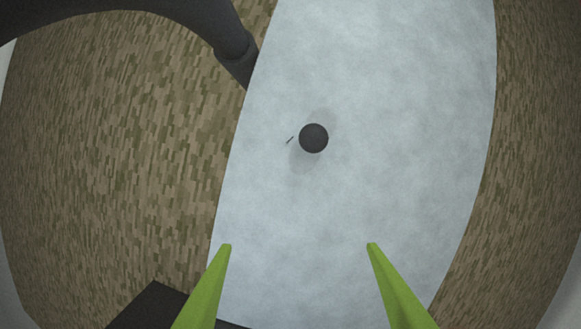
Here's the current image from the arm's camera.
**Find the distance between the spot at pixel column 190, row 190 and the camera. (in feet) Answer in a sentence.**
The camera is 4.7 feet from the spot at pixel column 190, row 190.

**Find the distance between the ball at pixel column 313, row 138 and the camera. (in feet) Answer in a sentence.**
The camera is 1.3 feet from the ball at pixel column 313, row 138.

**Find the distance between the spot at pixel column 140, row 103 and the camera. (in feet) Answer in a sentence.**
The camera is 4.6 feet from the spot at pixel column 140, row 103.

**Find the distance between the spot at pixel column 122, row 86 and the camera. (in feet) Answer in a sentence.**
The camera is 4.6 feet from the spot at pixel column 122, row 86.

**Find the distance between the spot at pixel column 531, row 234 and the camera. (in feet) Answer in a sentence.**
The camera is 4.7 feet from the spot at pixel column 531, row 234.

